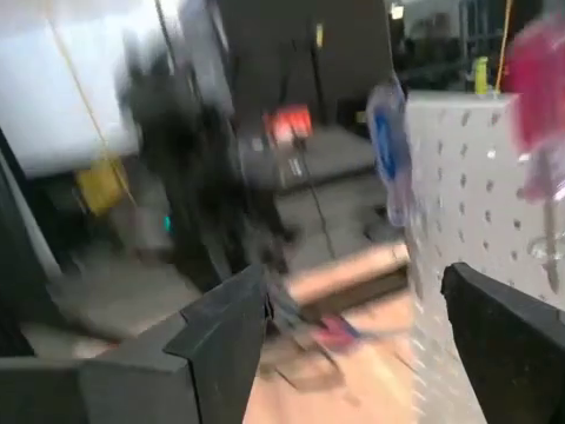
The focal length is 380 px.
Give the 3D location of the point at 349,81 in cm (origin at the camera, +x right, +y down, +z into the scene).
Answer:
(58.9, -114.0, 330.4)

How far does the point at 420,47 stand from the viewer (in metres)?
3.38

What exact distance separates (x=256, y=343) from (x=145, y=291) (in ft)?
9.14

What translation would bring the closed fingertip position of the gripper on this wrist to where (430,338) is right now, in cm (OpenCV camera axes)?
(13.0, 11.2, 27.1)

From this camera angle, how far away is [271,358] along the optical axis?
2.310 ft

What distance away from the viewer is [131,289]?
9.051 feet

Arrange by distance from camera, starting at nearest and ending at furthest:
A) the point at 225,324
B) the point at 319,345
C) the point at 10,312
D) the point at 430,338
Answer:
the point at 225,324 < the point at 430,338 < the point at 10,312 < the point at 319,345

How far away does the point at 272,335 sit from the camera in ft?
2.45

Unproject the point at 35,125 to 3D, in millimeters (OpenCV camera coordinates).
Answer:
(-1641, -579, 2731)

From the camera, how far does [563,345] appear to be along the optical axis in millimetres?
56

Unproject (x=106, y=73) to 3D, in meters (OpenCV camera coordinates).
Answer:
(-1.166, -0.925, 2.678)

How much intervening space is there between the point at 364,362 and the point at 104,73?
2701mm

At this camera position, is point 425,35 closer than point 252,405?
No

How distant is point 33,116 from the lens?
2.71 meters

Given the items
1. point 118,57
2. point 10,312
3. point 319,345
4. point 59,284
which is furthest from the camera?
point 59,284

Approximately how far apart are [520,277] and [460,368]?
13.0 cm

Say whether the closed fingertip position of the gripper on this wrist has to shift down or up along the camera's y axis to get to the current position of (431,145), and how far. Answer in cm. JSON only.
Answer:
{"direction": "up", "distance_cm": 7.5}

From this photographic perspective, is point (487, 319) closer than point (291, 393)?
Yes

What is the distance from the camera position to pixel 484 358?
0.258 ft

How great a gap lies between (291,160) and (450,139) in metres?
0.90

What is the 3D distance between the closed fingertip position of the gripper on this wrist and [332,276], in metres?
0.81

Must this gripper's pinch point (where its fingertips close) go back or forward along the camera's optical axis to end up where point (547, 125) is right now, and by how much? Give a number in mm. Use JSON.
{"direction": "forward", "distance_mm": 57}

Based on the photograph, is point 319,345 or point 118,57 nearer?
point 319,345

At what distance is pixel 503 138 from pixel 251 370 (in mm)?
248

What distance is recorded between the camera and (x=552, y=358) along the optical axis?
57mm

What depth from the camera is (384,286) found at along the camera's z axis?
811 mm

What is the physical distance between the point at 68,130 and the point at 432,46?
3.06 m
